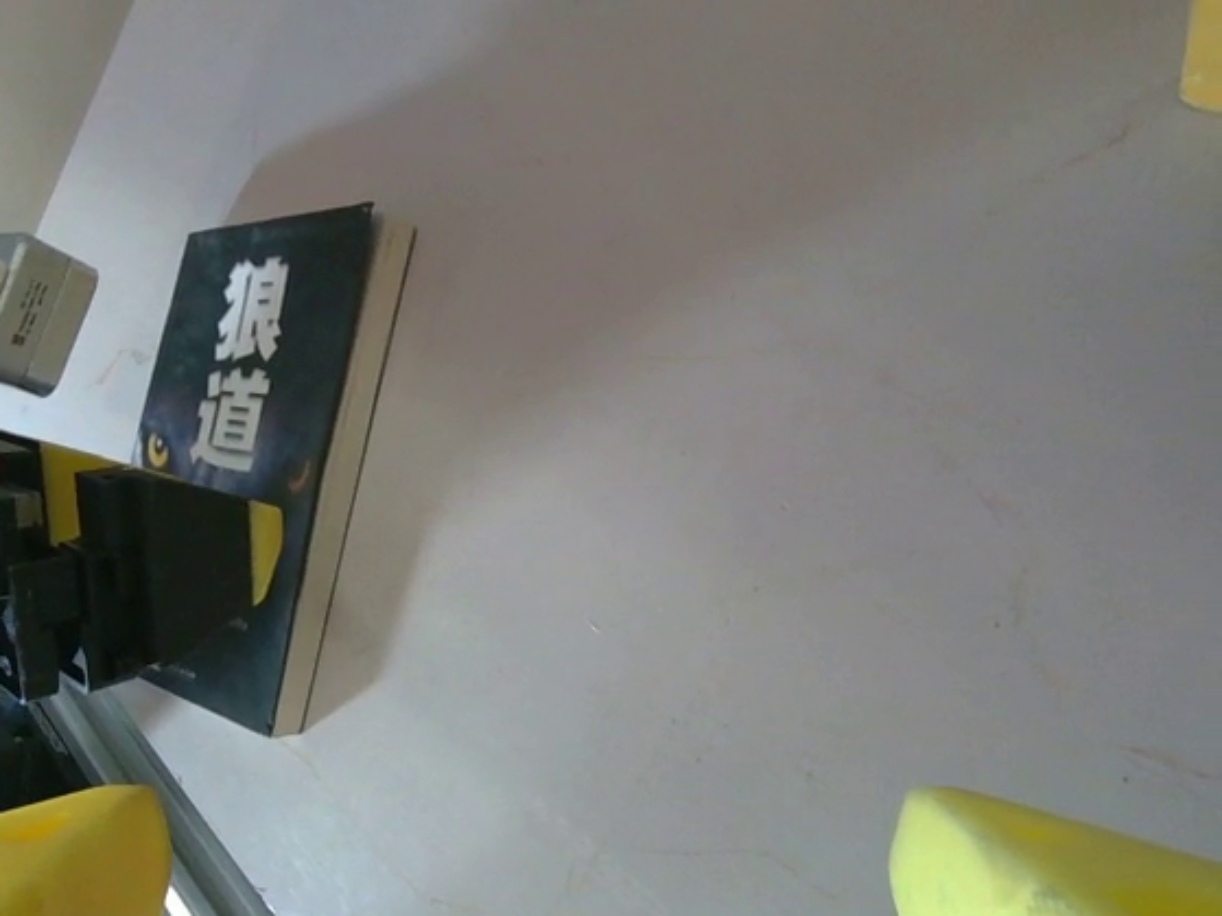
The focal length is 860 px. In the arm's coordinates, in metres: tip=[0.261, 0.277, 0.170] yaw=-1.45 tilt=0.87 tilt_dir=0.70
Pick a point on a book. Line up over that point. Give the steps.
Book: pixel (283, 318)
Where the gripper would land: (859, 772)
Offset right in the image ≈ -0.213 m
Offset up in the image ≈ 0.177 m
Image right, in the arm's axes = (cos(yaw), sin(yaw)) = (cos(-1.45), sin(-1.45)) = (0.121, -0.993)
Image up, in the arm's axes = (-sin(yaw), cos(yaw)) = (0.993, 0.121)
Move = offset right * image right + offset up * image up = -0.213 * (0.121, -0.993) + 0.177 * (0.993, 0.121) = (0.150, 0.233) m
Goal = tip + move = (0.261, 0.277) + (0.150, 0.233) = (0.411, 0.510) m
Length of the move = sqrt(0.150^2 + 0.233^2) = 0.277 m
Lined up to begin with (within 0.02 m)? 0.277 >= 0.02, so no
